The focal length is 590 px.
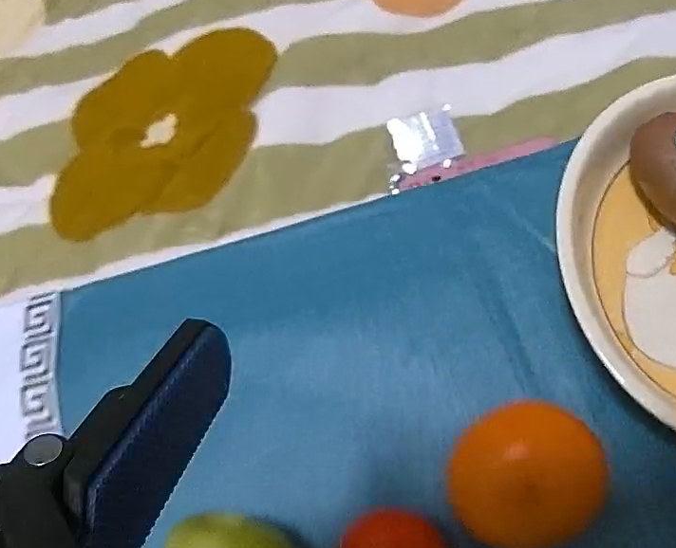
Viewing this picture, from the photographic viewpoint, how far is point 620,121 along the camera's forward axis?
24.5cm

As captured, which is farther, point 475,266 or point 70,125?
point 70,125

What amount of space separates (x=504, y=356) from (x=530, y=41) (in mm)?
439

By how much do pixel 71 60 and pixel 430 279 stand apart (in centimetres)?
63.0

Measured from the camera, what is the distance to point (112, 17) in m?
0.700

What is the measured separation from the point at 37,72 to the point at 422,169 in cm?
54.0

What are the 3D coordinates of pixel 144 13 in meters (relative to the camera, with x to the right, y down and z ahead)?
(-0.267, -0.318, 0.682)

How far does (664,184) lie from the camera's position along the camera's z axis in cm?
22.7

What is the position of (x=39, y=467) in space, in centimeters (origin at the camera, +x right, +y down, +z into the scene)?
(-4.5, 3.0, 7.5)

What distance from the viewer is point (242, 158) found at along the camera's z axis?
53.4cm

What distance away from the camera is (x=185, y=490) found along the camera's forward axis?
24.8 centimetres

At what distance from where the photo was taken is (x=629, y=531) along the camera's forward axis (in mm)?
202

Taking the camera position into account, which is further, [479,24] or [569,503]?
[479,24]

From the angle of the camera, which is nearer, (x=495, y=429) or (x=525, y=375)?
(x=495, y=429)

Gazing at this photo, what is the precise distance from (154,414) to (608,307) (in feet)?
0.674

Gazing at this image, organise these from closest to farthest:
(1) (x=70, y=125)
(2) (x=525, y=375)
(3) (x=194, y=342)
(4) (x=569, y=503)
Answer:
1. (3) (x=194, y=342)
2. (4) (x=569, y=503)
3. (2) (x=525, y=375)
4. (1) (x=70, y=125)

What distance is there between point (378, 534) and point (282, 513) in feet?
0.185

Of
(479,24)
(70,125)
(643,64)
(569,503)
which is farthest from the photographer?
(70,125)

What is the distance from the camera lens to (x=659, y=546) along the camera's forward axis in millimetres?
196

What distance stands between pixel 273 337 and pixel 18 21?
752 millimetres

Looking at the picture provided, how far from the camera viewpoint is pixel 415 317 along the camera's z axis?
26.3 centimetres

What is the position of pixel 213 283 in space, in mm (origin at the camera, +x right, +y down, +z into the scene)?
(-63, 6, 292)

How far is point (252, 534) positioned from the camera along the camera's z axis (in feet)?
0.654
